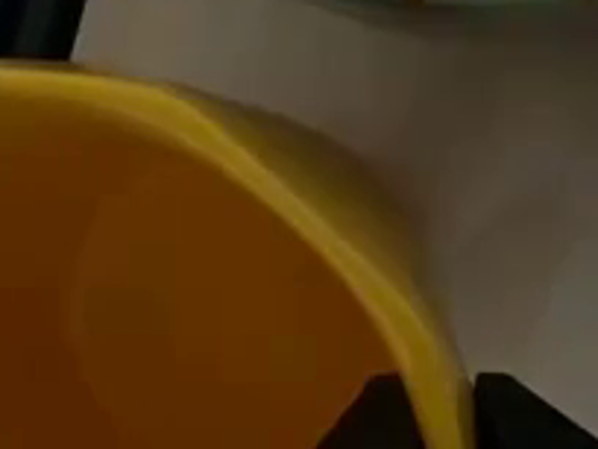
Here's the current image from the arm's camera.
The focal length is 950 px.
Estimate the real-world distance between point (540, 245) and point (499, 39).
4.0 centimeters
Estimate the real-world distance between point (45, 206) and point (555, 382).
10.3 centimeters
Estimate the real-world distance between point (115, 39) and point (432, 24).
6.2 centimeters
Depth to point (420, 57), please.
18.3 centimeters
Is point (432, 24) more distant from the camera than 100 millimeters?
yep
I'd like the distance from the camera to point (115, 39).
19.1 centimeters
